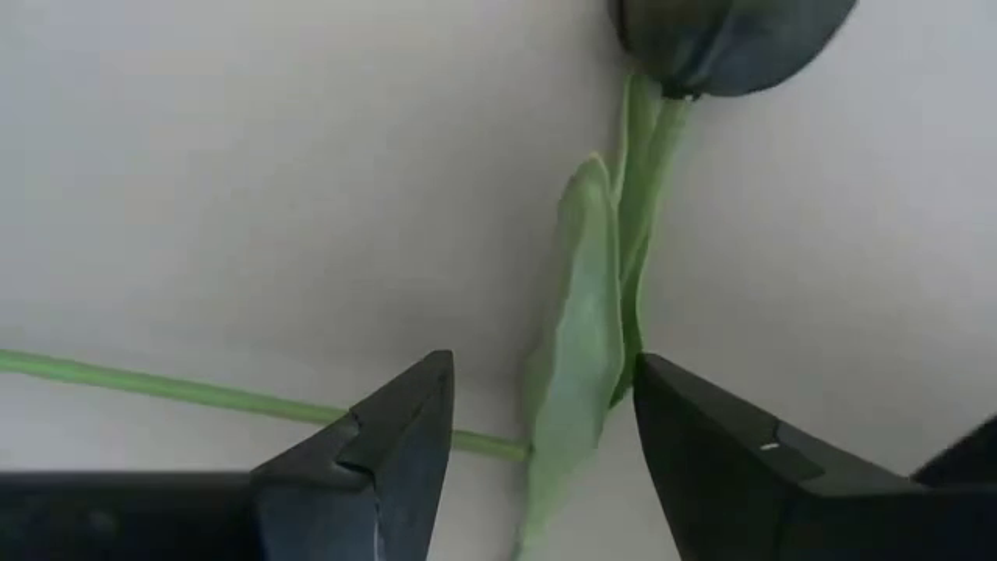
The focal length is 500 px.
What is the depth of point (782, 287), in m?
0.107
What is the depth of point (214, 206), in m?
0.101
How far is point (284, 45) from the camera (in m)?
0.090
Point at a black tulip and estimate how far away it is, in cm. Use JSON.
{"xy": [729, 39], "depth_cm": 7.6}
